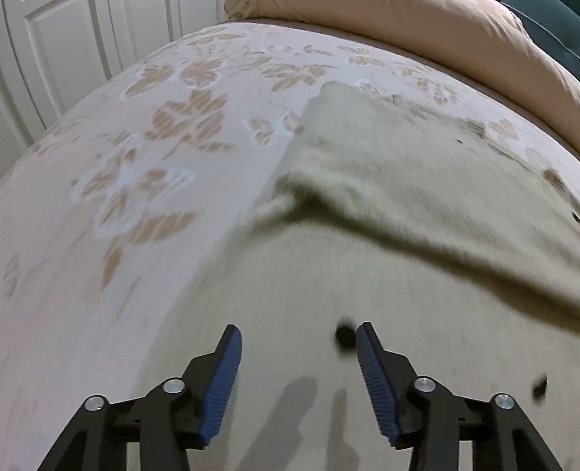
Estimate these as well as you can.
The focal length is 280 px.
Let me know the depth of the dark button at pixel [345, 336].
14.9cm

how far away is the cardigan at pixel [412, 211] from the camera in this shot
19.3cm

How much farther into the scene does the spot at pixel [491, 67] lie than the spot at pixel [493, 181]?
20.7cm

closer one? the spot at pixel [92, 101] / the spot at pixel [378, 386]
The spot at pixel [378, 386]

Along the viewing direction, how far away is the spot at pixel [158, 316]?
15.6cm

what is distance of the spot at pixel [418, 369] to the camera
13.9cm

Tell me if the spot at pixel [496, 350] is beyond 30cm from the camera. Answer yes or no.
No

